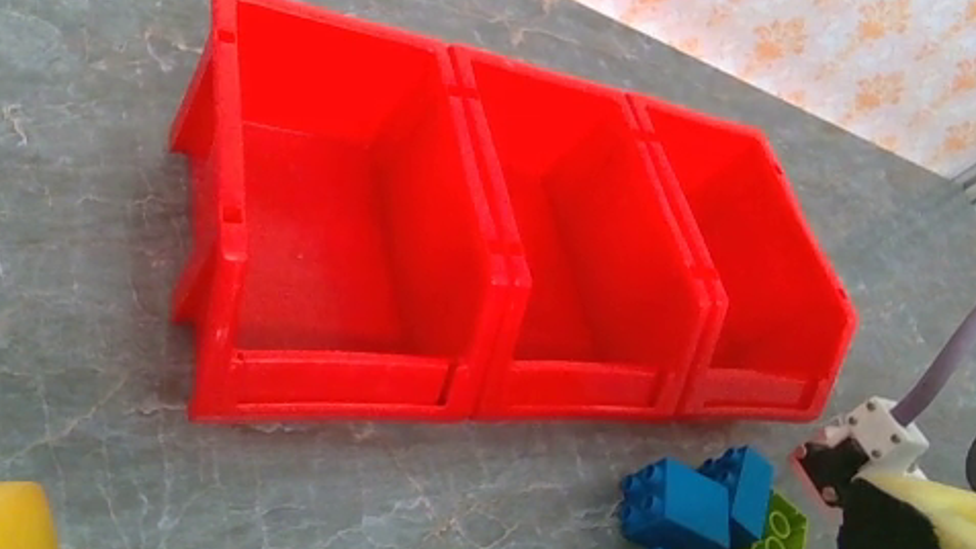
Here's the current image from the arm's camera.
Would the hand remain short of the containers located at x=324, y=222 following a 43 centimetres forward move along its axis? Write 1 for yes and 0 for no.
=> 0
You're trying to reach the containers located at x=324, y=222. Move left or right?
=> Left
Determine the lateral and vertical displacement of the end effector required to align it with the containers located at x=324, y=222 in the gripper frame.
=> Left 5.9 centimetres and down 10.4 centimetres
